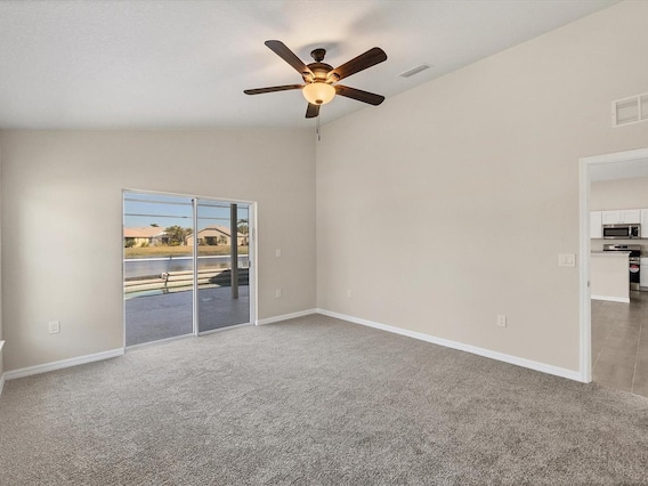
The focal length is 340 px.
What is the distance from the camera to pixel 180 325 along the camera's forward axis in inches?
205

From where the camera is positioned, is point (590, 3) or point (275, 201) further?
point (275, 201)

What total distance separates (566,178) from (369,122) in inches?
112

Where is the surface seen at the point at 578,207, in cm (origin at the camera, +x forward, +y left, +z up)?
(328, -247, 35)

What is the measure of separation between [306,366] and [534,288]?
258cm

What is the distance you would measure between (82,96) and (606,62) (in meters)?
4.74

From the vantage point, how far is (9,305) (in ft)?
11.5

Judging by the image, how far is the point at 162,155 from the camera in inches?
177

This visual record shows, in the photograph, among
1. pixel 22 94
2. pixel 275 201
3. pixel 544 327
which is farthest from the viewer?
pixel 275 201

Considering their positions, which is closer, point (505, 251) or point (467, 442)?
point (467, 442)

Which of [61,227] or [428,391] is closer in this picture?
[428,391]

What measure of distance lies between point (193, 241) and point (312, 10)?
3.42m

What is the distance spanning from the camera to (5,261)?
11.4 feet

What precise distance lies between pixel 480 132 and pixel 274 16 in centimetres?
268

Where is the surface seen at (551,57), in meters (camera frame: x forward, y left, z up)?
(3.40, -2.28, 1.86)

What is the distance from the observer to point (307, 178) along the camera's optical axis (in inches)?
241

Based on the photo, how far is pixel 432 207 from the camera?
4.52m

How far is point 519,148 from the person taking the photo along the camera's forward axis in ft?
12.1

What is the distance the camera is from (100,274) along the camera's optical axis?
4.03 metres

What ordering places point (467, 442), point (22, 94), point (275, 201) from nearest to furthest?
1. point (467, 442)
2. point (22, 94)
3. point (275, 201)

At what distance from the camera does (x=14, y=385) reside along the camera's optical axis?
3.34 m

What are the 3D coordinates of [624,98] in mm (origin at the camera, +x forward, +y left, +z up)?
(2990, -2655, 1274)

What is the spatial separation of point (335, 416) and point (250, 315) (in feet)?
10.5
